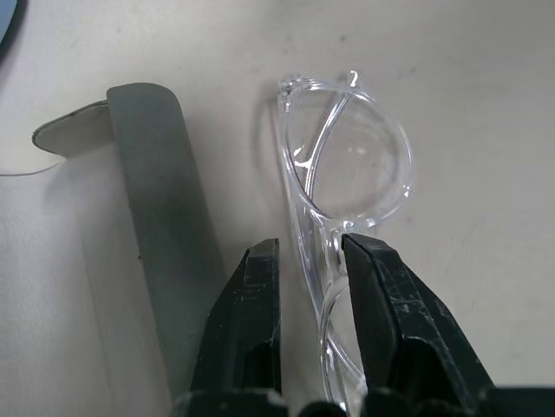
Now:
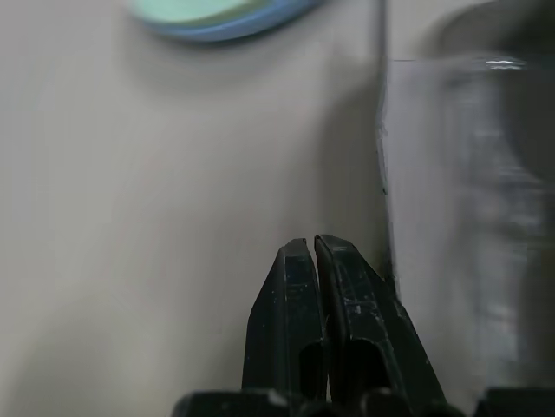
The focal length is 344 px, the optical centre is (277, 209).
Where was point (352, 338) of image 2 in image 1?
on the gripper
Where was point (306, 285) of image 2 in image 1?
on the gripper
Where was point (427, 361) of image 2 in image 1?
on the gripper
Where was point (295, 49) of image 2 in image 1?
out of view
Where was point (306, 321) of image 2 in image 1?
on the gripper
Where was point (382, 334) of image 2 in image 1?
on the gripper
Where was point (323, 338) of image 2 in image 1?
on the gripper
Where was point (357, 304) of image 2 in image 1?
on the gripper
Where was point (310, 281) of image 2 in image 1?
on the gripper
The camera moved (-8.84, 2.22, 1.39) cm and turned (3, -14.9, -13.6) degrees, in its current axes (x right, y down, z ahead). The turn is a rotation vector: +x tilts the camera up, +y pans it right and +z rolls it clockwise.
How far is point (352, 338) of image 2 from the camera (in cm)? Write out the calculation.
Same point in image 1: it moves with the camera, so can't triangulate
Depth ≈ 6.0 cm
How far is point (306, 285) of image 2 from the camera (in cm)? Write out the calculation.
Same point in image 1: it moves with the camera, so can't triangulate
Depth ≈ 7.0 cm
